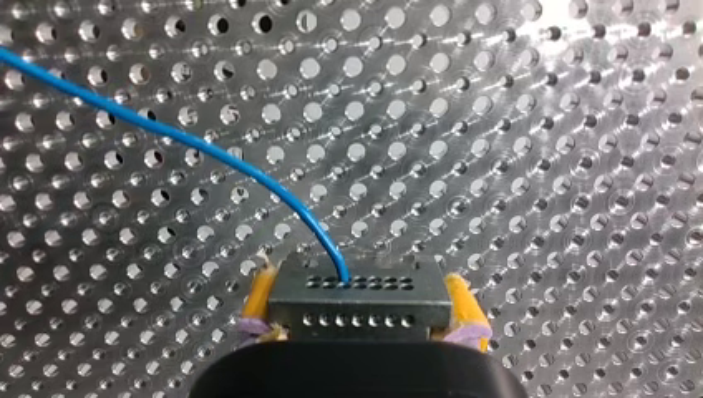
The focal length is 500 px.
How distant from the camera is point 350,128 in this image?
0.234m

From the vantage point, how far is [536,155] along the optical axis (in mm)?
235

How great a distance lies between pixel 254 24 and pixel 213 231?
10.0 centimetres

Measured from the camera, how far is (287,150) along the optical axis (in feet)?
0.776

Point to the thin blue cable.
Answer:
(209,148)

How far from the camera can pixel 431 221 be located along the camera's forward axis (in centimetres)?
24.7

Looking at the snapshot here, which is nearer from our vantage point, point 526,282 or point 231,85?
point 231,85

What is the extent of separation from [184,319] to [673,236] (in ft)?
0.826

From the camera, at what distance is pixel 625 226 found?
0.245 m

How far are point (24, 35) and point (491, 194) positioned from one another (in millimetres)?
226

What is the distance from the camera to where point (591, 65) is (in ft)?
0.728

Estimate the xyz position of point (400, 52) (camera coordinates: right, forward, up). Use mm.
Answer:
(21, 221, 71)

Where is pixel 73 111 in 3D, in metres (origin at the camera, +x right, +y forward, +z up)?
(-0.130, 0.233, 0.047)

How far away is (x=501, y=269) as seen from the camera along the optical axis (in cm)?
25.3

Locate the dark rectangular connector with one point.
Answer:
(360, 294)

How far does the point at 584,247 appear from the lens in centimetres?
24.9

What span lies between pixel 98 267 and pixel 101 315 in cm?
2.8

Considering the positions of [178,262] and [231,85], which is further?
[178,262]
